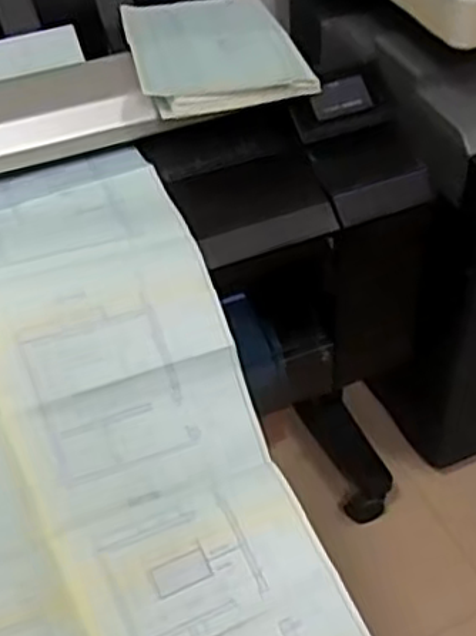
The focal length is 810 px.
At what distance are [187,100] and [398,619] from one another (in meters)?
1.19

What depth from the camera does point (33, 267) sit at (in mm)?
1073

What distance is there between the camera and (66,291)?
1.07m

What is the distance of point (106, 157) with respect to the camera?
49.15 inches

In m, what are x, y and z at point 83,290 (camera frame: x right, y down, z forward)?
(-0.195, -0.030, 1.071)

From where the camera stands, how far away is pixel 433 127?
4.504ft

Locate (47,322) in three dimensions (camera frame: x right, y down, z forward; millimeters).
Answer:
(-236, 11, 1050)

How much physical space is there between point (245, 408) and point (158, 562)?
0.773ft

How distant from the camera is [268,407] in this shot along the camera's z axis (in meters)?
1.38

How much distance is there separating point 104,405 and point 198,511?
0.18 m

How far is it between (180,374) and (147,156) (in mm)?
361

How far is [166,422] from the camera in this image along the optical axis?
105.4 centimetres

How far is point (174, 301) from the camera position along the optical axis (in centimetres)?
107.6

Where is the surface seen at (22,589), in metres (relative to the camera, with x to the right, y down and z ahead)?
(-0.253, 0.322, 0.945)

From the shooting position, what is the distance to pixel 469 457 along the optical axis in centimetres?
183.1

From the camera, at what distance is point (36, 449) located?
3.303ft
